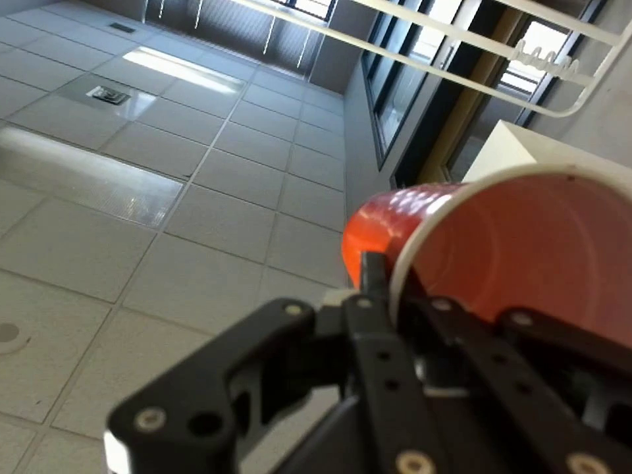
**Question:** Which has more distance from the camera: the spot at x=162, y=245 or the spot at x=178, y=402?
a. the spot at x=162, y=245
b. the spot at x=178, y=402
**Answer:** a. the spot at x=162, y=245

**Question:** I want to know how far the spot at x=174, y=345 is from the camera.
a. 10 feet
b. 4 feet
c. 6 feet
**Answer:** c. 6 feet

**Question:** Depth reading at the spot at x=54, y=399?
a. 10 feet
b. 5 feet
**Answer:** b. 5 feet

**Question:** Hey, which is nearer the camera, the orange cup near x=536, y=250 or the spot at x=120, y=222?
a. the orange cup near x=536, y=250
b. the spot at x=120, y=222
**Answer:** a. the orange cup near x=536, y=250

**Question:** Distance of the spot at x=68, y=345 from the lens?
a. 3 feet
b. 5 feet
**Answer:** b. 5 feet

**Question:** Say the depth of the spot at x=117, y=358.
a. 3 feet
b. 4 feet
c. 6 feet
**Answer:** c. 6 feet

